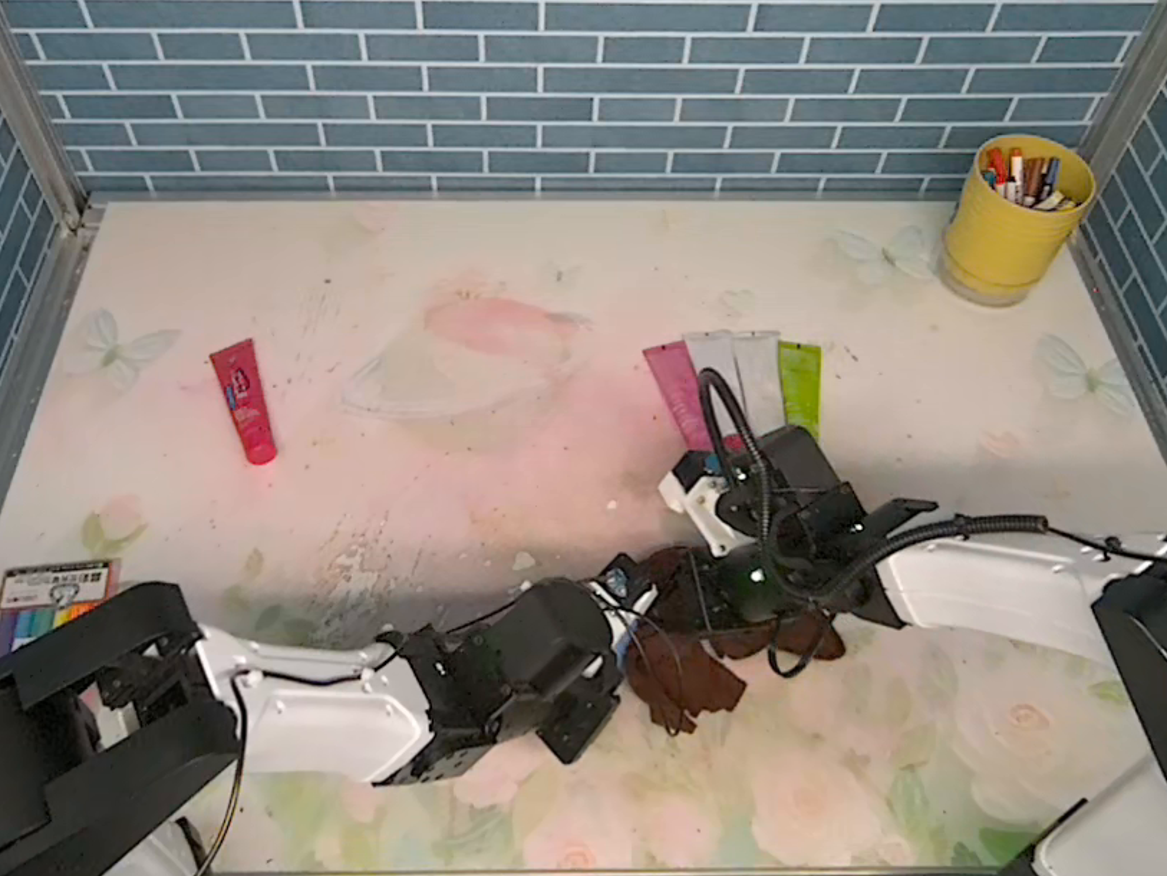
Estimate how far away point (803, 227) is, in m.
1.228
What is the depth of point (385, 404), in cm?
105.4
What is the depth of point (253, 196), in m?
1.282
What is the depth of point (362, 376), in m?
1.077
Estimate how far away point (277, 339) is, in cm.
110.5
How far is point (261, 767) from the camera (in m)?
0.524
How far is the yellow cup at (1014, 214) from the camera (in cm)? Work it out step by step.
Physical span ~ 11.4 cm
Opposite edges: (958, 193), (1070, 235)
Span in pixels = sqrt((1070 - 958)**2 + (235 - 193)**2) = 120 px
Focal length ~ 1060 px
Depth = focal length * physical span / span in pixels = 1060 * 11.4 / 120 = 100.7 cm
